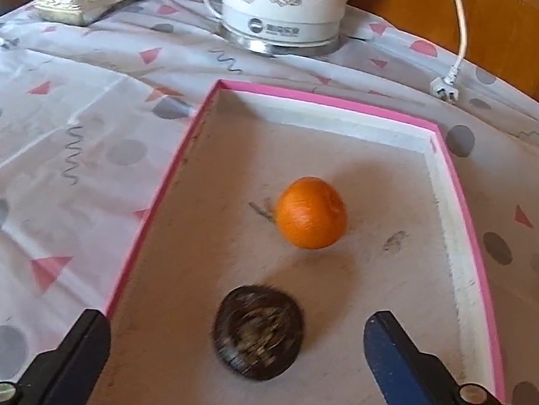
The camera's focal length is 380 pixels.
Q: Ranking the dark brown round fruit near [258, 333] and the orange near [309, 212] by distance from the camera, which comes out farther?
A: the orange
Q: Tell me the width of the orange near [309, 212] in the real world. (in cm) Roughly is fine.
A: 4 cm
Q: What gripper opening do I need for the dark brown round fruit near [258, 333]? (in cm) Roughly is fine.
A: 4 cm
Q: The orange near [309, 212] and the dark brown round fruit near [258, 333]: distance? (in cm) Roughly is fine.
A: 7 cm
